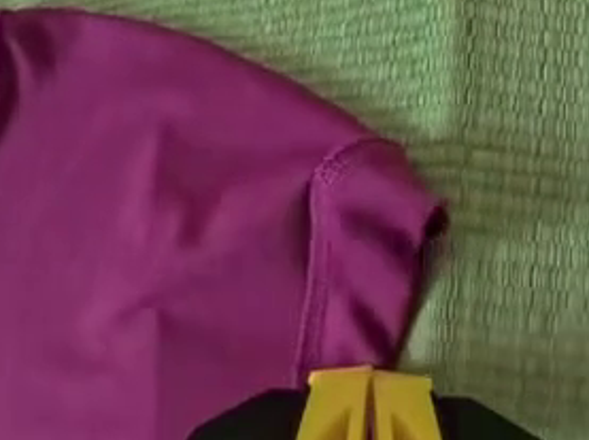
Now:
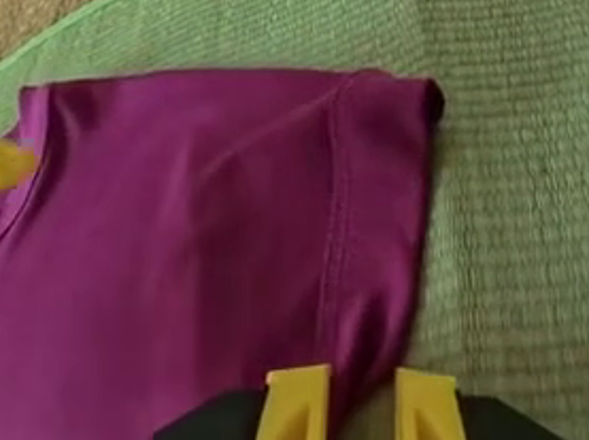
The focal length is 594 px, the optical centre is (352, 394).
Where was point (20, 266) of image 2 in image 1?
out of view
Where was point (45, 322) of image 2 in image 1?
out of view
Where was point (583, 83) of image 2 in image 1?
out of view
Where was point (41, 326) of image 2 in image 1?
out of view
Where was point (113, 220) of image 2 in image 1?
[64, 215]
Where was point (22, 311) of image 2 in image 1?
out of view
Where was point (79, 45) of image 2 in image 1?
out of view
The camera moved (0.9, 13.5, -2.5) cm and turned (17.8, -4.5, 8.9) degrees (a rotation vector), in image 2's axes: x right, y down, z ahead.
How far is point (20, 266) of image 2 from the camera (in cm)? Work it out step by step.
Match in image 1: out of view, so can't triangulate
Depth ~ 38.7 cm
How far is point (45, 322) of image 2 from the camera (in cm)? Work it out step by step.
Match in image 1: out of view, so can't triangulate
Depth ~ 35.9 cm
